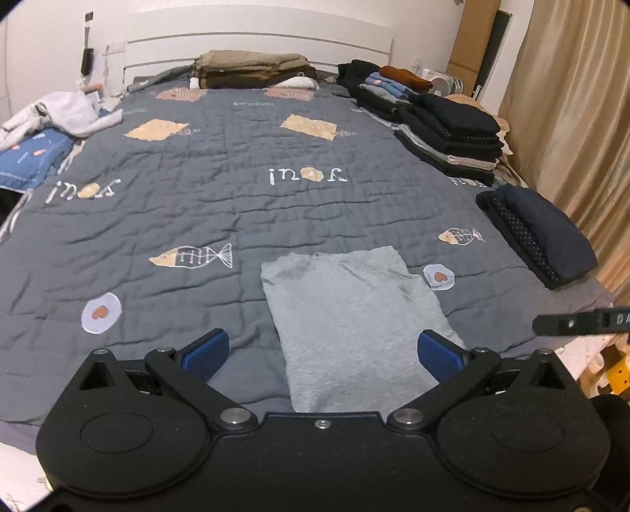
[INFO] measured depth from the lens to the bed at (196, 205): 54.2cm.
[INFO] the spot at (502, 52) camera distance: 138.4cm.
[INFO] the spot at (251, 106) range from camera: 109.2cm.
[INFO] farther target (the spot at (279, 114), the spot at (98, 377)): The spot at (279, 114).
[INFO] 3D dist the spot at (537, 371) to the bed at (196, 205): 58.7cm.
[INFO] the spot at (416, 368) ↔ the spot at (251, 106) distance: 116.2cm.
